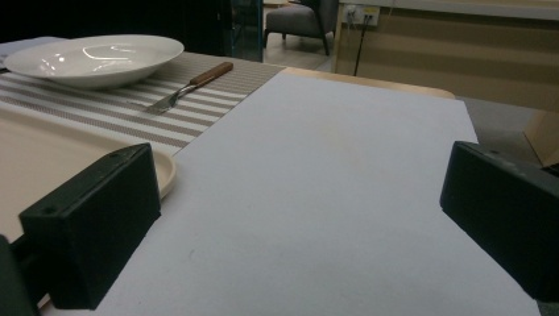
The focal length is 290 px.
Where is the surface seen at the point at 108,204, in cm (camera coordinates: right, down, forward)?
(-4.0, 1.1, 6.7)

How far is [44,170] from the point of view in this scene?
0.222m

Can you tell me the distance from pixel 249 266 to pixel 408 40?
1.473 metres

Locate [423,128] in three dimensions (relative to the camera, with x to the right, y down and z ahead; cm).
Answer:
(15.4, -3.1, 30.3)

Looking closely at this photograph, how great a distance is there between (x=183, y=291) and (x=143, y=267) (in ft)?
0.097

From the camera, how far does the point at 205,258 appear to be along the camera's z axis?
16.2 centimetres

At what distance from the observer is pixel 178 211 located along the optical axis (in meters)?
0.193

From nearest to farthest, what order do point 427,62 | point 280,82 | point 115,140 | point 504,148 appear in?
1. point 115,140
2. point 280,82
3. point 427,62
4. point 504,148

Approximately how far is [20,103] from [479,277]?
460 millimetres

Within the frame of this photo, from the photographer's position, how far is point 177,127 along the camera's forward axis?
29.1 cm

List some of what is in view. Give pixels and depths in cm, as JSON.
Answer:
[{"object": "fork", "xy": [181, 92], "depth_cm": 36.5}, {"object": "tray", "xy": [40, 158], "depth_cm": 23.5}]

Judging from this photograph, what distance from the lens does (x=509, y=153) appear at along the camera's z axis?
160.2 cm

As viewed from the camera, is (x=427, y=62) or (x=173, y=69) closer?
(x=173, y=69)

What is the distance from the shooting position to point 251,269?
15.7 cm

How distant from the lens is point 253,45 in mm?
2008

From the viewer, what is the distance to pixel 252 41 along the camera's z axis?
1.978 m

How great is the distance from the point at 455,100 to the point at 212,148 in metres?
0.318

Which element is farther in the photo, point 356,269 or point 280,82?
point 280,82
